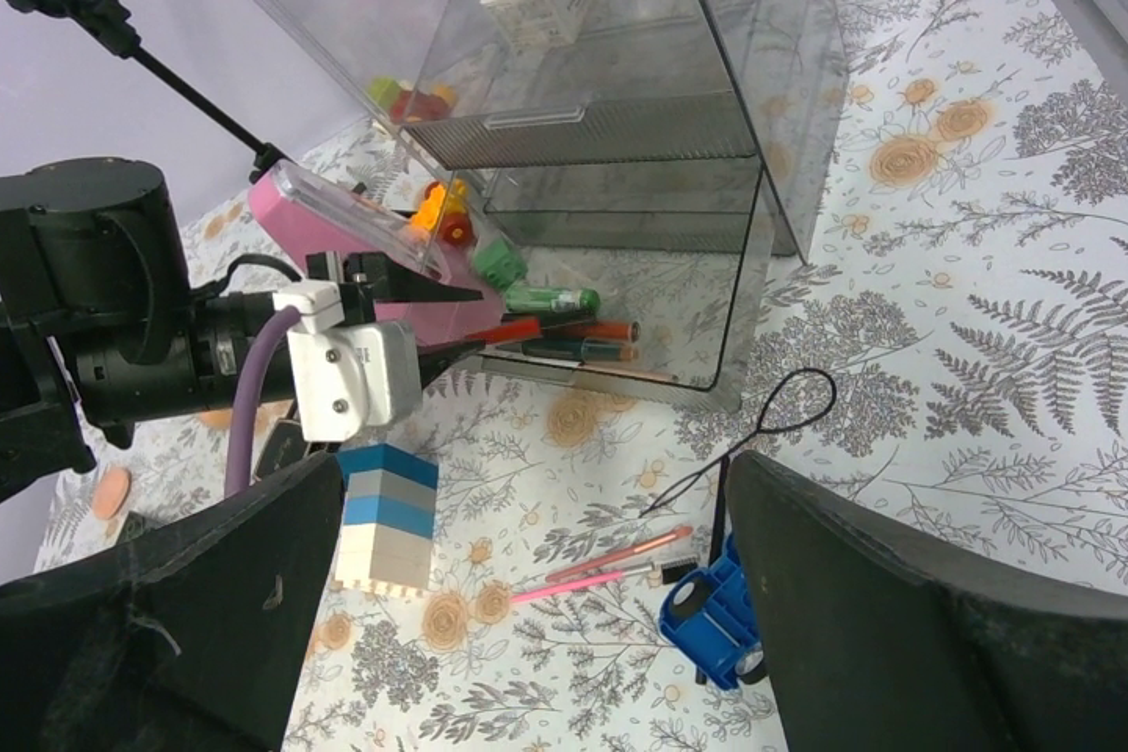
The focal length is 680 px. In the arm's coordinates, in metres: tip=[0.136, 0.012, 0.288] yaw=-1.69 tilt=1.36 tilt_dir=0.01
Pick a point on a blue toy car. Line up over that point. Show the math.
Blue toy car: pixel (708, 622)
Spot straight below the gripper: (800, 609)
Error right in the image ≈ -0.040 m
Error up in the image ≈ -0.008 m
Image right, in the arm's axes = (cos(yaw), sin(yaw)) = (cos(-1.69), sin(-1.69)) = (-0.119, -0.993)
Image up, in the arm's axes = (-sin(yaw), cos(yaw)) = (0.993, -0.119)
Move = error right × image right + error up × image up = -0.040 × (-0.119, -0.993) + (-0.008) × (0.993, -0.119) = (-0.003, 0.041) m
New position = tip + move = (0.136, 0.012) + (-0.003, 0.041) = (0.133, 0.053) m
Distance to move = √((-0.003)² + 0.041²) = 0.041 m
Lined up before the move (within 0.02 m)? 0.041 ≥ 0.02, so no
